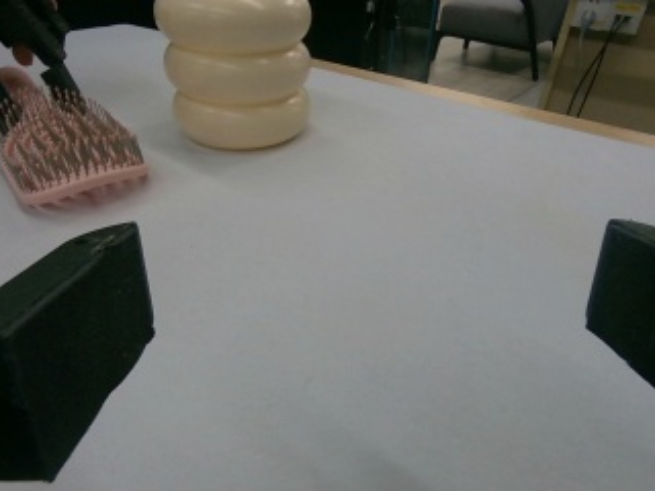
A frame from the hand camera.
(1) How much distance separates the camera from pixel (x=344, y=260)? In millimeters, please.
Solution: About 220 mm from the camera.
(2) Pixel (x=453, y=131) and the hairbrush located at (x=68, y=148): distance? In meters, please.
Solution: Close to 0.279 m.
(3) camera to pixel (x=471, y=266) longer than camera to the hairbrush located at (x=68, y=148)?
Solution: no
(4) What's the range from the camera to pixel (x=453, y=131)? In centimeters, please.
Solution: Somewhere near 36.3 cm.
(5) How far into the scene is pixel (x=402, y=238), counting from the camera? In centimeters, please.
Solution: Approximately 23.8 cm.
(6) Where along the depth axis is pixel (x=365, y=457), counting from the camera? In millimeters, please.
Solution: Estimated at 139 mm.
